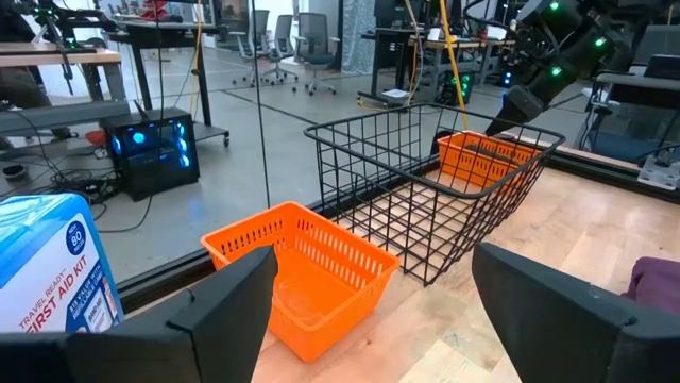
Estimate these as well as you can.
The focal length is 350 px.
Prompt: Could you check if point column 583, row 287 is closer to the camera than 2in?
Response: no

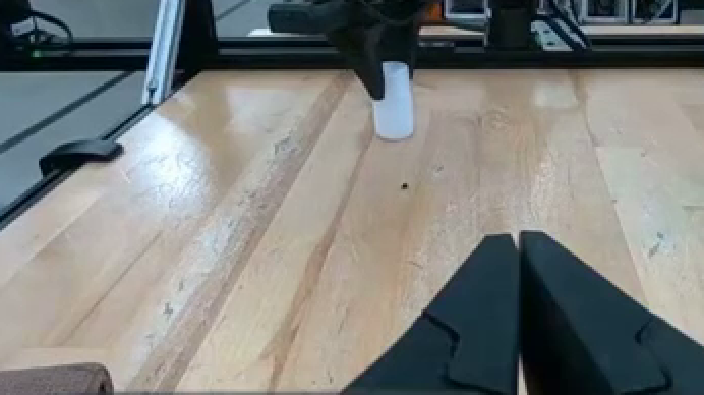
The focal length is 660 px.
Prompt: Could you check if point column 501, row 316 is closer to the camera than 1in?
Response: no

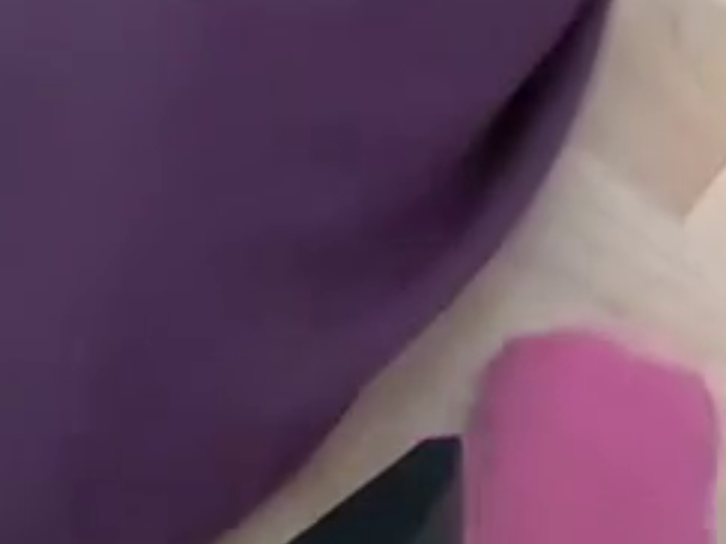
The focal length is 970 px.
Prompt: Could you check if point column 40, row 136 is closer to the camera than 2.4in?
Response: no

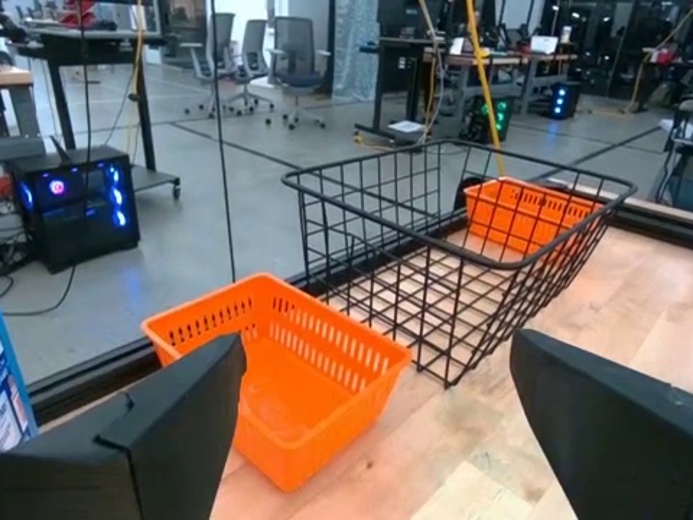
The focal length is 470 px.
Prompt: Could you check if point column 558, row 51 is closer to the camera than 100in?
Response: no

